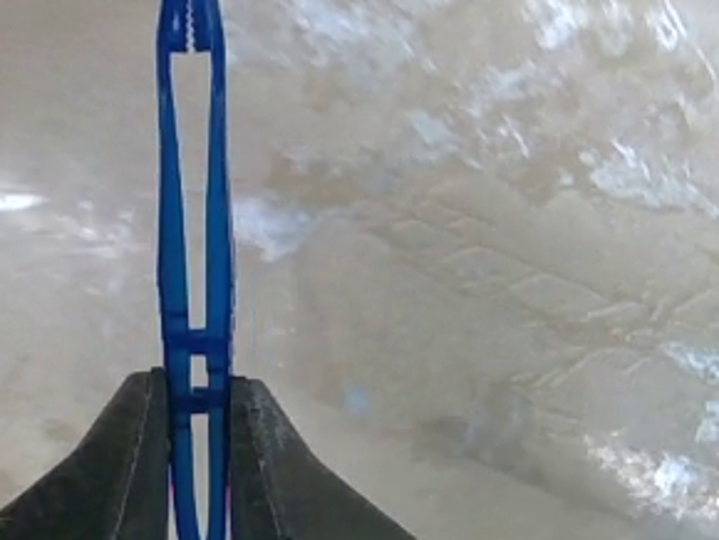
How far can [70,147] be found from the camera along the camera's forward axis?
23.5cm

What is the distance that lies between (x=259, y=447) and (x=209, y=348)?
0.029 metres

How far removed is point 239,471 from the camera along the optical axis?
102mm

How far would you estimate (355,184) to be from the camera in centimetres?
23.2

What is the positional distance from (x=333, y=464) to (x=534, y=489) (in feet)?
0.158

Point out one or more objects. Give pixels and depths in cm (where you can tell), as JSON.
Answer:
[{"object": "tabletop", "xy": [588, 169], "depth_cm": 22.9}, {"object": "blue tweezers", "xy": [189, 169]}]

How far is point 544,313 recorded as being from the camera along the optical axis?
23.5 centimetres

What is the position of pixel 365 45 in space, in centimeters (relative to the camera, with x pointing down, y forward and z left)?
(-5.2, 22.8, -0.1)

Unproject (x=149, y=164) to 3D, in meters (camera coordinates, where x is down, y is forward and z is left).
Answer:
(-0.026, 0.234, 0.051)

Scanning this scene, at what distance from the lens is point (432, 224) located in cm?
23.3

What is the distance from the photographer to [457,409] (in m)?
0.239

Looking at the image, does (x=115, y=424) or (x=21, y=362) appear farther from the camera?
(x=21, y=362)

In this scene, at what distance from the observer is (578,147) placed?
0.749ft

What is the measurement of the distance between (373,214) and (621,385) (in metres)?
0.069

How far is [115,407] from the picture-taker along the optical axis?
125 millimetres

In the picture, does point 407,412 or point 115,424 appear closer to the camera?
point 115,424

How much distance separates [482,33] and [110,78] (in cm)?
8.8
